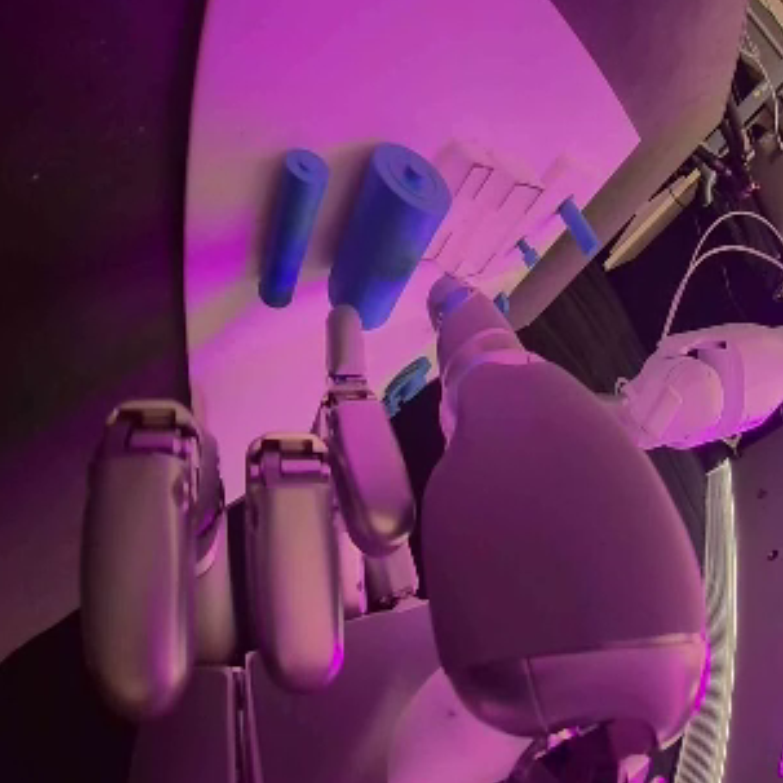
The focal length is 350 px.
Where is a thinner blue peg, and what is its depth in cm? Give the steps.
Location: (295, 220)
Opposite edges: (276, 305), (308, 151)
Size in pixels = √((308 - 276)² + (305 - 151)²) = 157 px
True size ≈ 4.7 cm
Depth = focal length · true size / size in pixels = 350 · 4.7 / 157 = 10.5 cm
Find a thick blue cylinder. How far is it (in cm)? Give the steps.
Location: (386, 233)
Opposite edges: (347, 216), (422, 258)
Size in pixels = √((422 - 347)² + (258 - 216)²) = 86 px
True size ≈ 3.1 cm
Depth = focal length · true size / size in pixels = 350 · 3.1 / 86 = 12.6 cm
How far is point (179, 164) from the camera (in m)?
0.07
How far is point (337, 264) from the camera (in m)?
0.14
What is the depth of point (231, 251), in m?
0.11
